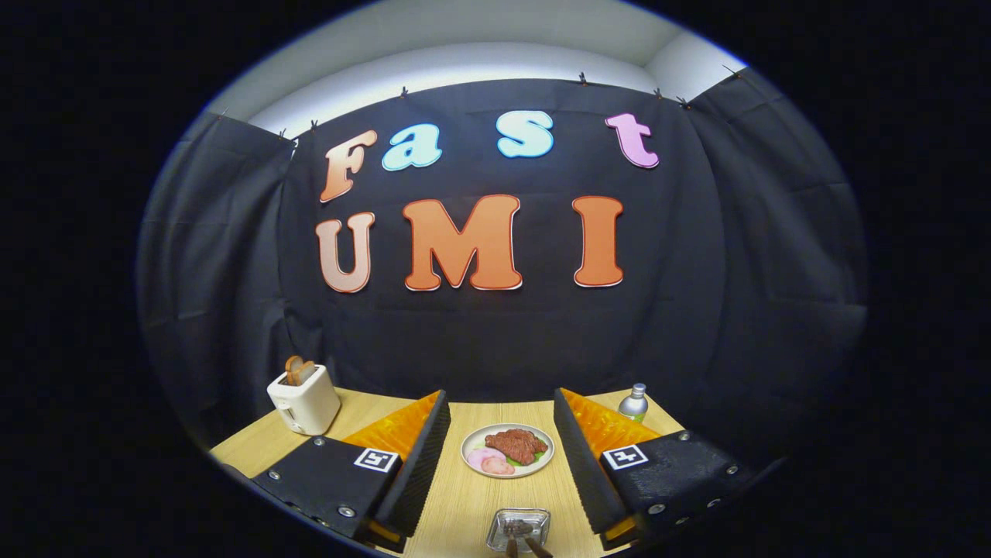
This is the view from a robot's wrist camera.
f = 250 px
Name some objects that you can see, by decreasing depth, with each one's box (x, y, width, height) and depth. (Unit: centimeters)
1. orange letter: [315, 212, 60, 81]; 75.4 cm
2. orange letter: [320, 130, 57, 73]; 72.8 cm
3. orange letter: [573, 196, 50, 92]; 70.7 cm
4. orange letter: [403, 195, 120, 96]; 69.9 cm
5. blue letter: [382, 123, 60, 48]; 69.8 cm
6. blue letter: [496, 111, 58, 47]; 65.7 cm
7. pink letter: [605, 113, 54, 55]; 62.6 cm
8. white plate: [461, 423, 93, 56]; 47.3 cm
9. cooked meat steak: [485, 429, 62, 36]; 42.9 cm
10. pink sliced food: [481, 456, 34, 19]; 37.9 cm
11. seasoning bottle: [618, 383, 30, 39]; 37.4 cm

